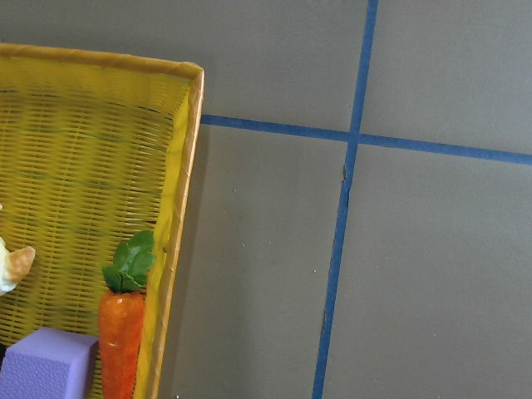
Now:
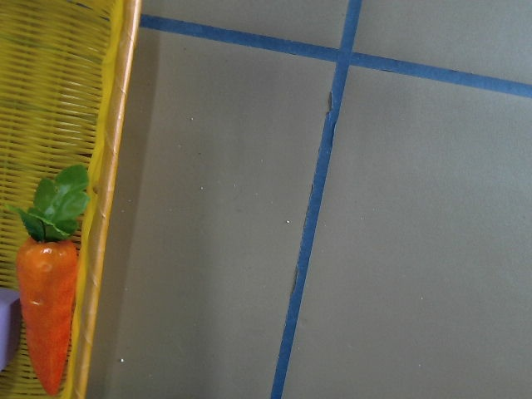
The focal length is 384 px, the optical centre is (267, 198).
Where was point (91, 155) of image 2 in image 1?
[155, 222]
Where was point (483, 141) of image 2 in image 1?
[473, 199]
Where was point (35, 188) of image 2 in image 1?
[113, 250]
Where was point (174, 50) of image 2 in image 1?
[221, 138]
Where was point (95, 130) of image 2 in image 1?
[159, 202]
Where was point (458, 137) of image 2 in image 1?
[452, 196]
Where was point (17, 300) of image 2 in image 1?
[95, 343]
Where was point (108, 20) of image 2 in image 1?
[171, 120]
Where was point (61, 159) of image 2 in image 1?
[132, 226]
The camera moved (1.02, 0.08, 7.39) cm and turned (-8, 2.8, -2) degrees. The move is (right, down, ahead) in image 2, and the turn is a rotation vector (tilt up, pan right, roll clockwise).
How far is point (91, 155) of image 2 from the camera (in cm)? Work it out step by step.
Same point in image 1: (155, 222)
Lens distortion: small
With the camera's turn undone = (155, 222) rotated by (8, -2.8, 2) degrees = (134, 164)
Parallax in x = 134 - 91 = 43 px
Pixels from centre = 134 - 267 = -133 px
Depth = (focal length × move right - pixels from centre × move ahead) / parallax = (384 × 1.02 - (-133) × 7.39) / 43 = (391.68 - (-982.87)) / 43 = 1374.55 / 43 = 32.0 cm
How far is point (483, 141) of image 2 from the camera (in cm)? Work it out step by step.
Same point in image 1: (473, 199)
Lens distortion: small
With the camera's turn undone = (473, 199) rotated by (8, -2.8, 2) degrees = (452, 152)
Parallax in x = 452 - 483 = -31 px
Pixels from centre = 452 - 267 = 185 px
Depth = (focal length × move right - pixels from centre × move ahead) / parallax = (384 × 1.02 - 185 × 7.39) / (-31) = (391.68 - 1367.15) / (-31) = -975.47 / (-31) = 31.5 cm
